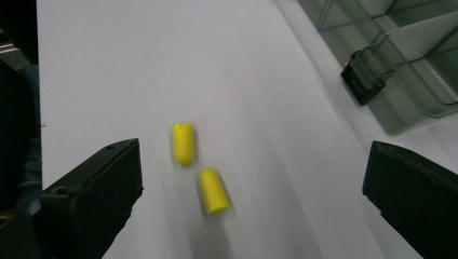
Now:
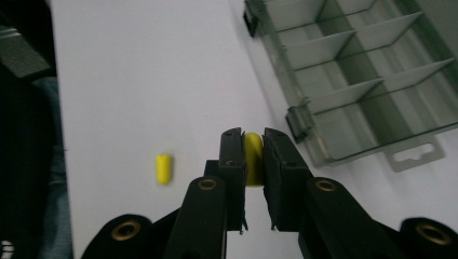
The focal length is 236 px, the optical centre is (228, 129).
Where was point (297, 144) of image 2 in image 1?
[363, 106]
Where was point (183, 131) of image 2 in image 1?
[206, 97]
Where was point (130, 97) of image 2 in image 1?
[134, 60]
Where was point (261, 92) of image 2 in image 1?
[303, 50]
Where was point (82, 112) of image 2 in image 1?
[70, 79]
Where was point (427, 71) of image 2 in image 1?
out of view
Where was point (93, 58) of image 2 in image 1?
[87, 19]
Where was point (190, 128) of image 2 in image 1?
[216, 94]
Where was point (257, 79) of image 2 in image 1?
[295, 36]
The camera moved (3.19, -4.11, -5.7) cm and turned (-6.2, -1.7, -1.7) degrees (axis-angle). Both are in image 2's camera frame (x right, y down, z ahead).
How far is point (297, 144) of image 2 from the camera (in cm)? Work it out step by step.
Match in image 1: (363, 106)
Lens distortion: small
Without the rotation = (363, 106) rotated by (6.2, 1.7, 1.7) degrees = (376, 83)
Parallax in x = 376 − 297 = 79 px
Pixels from centre = 376 − 228 = 148 px
Depth = (focal length × move right − pixels from centre × move ahead) ÷ parallax = (236 × 3.19 − 148 × (-5.7)) ÷ 79 = (752.84 − (-843.6)) ÷ 79 = 1596.44 ÷ 79 = 20.2 cm
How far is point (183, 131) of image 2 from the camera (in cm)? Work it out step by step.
Match in image 1: (206, 97)
Lens distortion: small
Without the rotation = (206, 97) rotated by (6.2, 1.7, 1.7) degrees = (214, 70)
Parallax in y = 70 − 131 = -61 px
Pixels from centre = 70 − 129 = -59 px
Depth = (focal length × move down − pixels from centre × move ahead) ÷ parallax = (236 × (-4.11) − (-59) × (-5.7)) ÷ (-61) = (-969.96 − 336.3) ÷ (-61) = -1306.26 ÷ (-61) = 21.4 cm
